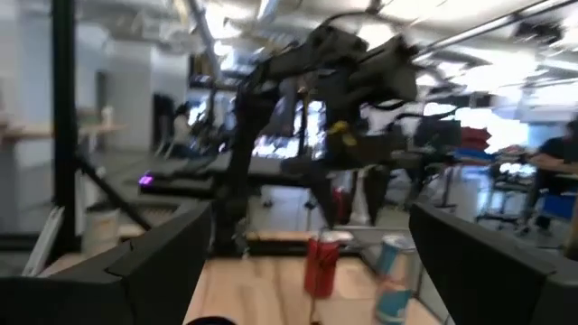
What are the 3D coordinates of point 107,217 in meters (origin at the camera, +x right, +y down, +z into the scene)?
(-0.327, 0.095, 0.524)

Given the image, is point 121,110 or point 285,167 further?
point 121,110

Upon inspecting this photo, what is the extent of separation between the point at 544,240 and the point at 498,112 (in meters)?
2.229

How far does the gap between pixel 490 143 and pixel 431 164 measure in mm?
1070

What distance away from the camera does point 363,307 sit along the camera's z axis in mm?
501

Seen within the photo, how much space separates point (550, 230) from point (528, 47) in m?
2.589

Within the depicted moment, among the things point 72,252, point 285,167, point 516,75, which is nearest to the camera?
point 285,167

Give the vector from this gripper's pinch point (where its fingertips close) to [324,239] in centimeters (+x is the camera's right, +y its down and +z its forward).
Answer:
(6.3, 13.1, 47.3)

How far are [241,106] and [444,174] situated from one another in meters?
4.547

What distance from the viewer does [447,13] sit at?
12.557 feet

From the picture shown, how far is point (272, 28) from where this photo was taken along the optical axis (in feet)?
13.760

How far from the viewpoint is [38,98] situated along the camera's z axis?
3.866 m

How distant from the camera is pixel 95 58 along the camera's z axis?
4.474 m

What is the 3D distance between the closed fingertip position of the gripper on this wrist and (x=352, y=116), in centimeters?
29.1

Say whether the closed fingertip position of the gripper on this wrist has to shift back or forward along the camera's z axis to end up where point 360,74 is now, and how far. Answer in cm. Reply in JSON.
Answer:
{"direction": "forward", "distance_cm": 24.8}

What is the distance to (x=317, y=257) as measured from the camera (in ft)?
1.900

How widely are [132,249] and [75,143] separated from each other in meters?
0.717

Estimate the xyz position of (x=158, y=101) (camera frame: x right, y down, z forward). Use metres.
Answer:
(-2.136, -1.042, 4.811)

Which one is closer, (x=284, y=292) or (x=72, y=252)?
(x=284, y=292)

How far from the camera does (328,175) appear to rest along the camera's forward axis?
1.280 ft

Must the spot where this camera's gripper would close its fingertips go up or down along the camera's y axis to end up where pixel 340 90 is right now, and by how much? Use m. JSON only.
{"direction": "up", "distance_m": 0.116}

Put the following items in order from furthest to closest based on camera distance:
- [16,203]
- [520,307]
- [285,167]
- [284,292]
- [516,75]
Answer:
[516,75] → [16,203] → [284,292] → [285,167] → [520,307]

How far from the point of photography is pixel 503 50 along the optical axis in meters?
4.275

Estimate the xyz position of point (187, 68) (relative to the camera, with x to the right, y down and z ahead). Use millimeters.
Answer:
(-1648, -1584, 4782)

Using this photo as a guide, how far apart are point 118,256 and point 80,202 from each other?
2.489 feet

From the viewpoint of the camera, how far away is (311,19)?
4.101m

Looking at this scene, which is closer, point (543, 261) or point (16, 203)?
point (543, 261)
